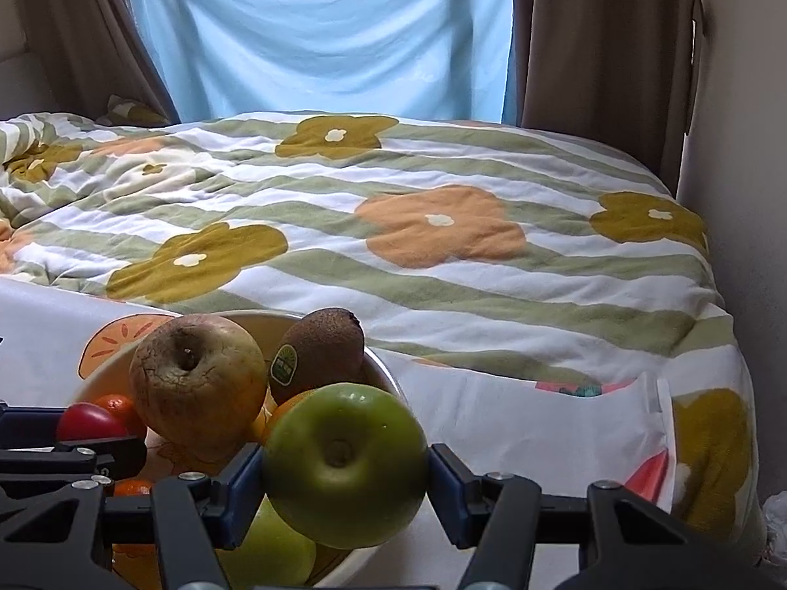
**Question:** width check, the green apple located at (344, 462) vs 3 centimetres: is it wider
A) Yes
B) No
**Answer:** A

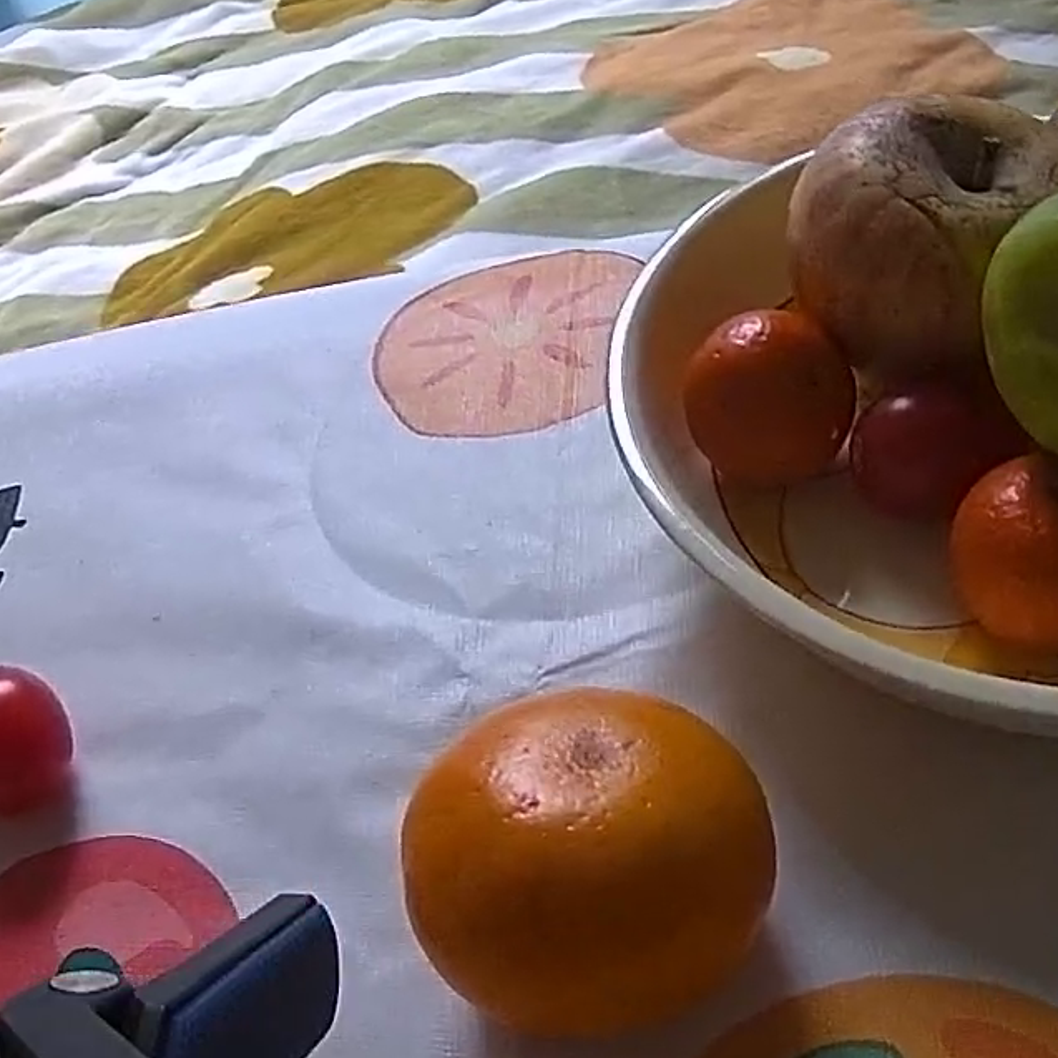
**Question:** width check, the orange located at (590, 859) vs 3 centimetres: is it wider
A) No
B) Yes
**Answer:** B

